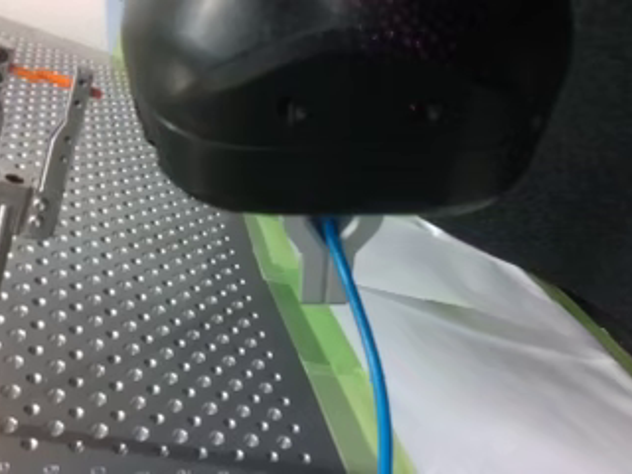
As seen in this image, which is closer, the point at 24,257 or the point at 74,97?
the point at 74,97

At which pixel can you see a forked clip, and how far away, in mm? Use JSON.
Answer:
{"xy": [14, 192], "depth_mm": 200}

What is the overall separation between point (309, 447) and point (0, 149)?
13.05 inches

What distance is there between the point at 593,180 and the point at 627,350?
203 millimetres

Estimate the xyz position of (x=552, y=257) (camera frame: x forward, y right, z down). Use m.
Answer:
(0.788, 0.301, 0.027)

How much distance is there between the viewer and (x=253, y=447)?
31.1 centimetres

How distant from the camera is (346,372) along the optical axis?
408 mm

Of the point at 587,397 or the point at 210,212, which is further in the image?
the point at 587,397

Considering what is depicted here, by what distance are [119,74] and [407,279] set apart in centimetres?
43.8

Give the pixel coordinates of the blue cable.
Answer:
(368, 336)

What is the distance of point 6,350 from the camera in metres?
0.291

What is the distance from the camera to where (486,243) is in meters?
0.819

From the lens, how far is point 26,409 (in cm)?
27.1

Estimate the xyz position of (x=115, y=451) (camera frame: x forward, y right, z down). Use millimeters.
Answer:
(271, -93, 99)

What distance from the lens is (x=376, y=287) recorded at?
0.547 meters

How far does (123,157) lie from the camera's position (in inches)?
21.38

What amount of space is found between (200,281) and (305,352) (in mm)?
91

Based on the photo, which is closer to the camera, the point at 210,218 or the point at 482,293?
the point at 210,218

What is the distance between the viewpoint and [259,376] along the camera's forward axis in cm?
36.2
